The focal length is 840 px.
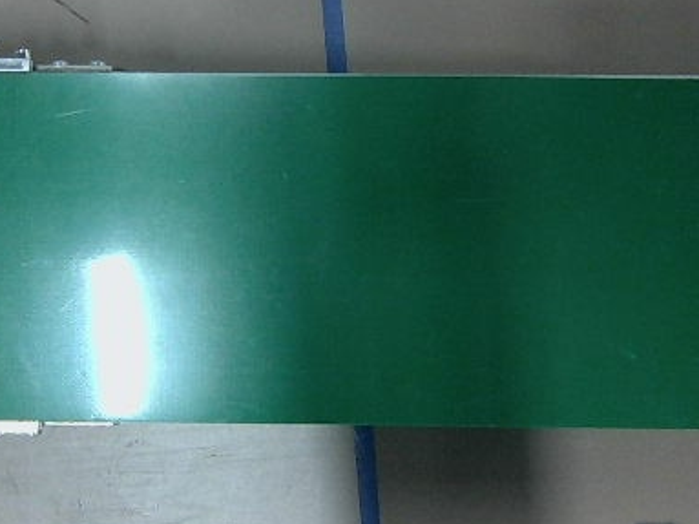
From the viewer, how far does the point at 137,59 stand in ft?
1.37

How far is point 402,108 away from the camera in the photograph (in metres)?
0.36

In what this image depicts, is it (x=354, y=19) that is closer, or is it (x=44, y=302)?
(x=44, y=302)

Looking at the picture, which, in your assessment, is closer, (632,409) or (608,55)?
(632,409)

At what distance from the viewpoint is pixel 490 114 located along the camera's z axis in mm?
362

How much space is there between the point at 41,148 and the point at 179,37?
101 millimetres

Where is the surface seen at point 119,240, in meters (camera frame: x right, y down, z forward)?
(-0.100, -0.009, 0.361)

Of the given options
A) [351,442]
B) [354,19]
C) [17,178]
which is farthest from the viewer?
[351,442]

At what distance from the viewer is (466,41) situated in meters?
0.42

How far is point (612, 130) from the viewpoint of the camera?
36.5 cm

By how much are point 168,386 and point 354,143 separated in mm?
133

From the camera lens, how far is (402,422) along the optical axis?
14.57 inches

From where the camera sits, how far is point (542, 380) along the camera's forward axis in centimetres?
37.1

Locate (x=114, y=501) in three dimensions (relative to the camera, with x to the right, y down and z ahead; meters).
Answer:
(-0.125, 0.127, 0.444)

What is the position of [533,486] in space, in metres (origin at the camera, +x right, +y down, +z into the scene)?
(0.096, 0.118, 0.452)

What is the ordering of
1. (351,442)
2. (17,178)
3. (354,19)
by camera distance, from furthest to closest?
(351,442)
(354,19)
(17,178)

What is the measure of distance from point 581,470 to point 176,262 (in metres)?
0.24

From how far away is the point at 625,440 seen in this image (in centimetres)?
45.1

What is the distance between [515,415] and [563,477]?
101mm

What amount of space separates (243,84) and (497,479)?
0.24 m

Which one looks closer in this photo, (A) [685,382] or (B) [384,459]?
(A) [685,382]

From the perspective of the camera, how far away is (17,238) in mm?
358

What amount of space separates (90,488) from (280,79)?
241mm
